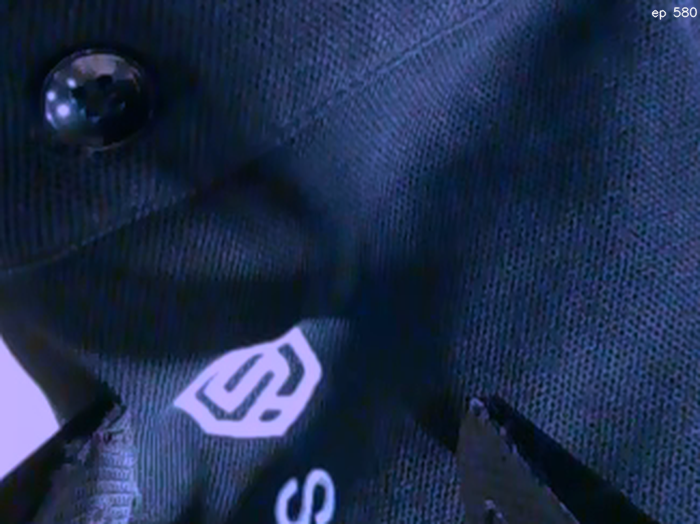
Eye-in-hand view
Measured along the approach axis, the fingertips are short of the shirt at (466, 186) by 0.8 inches.
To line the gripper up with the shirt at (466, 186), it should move 1.0 inches right and 1.1 inches up.
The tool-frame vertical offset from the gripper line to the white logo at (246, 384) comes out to 0.2 inches up.
